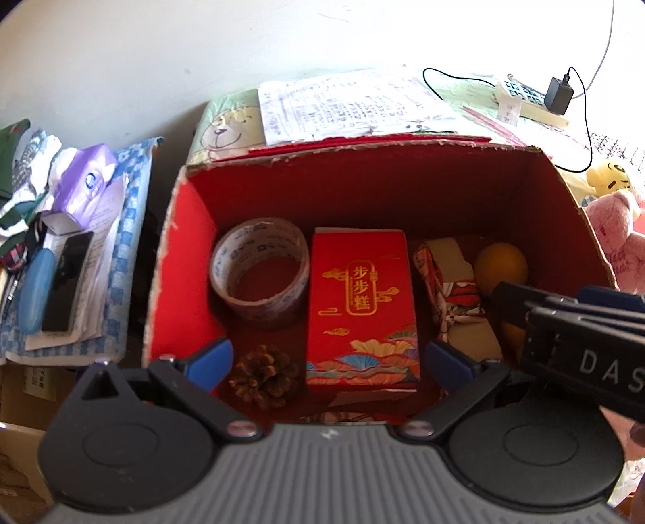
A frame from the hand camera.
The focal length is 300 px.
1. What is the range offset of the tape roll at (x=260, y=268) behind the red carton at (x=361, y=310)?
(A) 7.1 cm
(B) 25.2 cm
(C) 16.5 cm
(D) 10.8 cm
A
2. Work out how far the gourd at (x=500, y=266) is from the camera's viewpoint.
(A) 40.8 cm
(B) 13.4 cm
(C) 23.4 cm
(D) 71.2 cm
C
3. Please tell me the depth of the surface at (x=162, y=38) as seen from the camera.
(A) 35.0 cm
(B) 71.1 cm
A
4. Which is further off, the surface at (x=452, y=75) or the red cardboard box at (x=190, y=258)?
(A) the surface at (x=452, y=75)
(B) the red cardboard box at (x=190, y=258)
A
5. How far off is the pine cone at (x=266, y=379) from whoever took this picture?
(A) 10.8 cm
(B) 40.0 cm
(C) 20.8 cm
C
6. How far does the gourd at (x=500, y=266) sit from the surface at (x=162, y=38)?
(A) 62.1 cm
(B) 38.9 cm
A
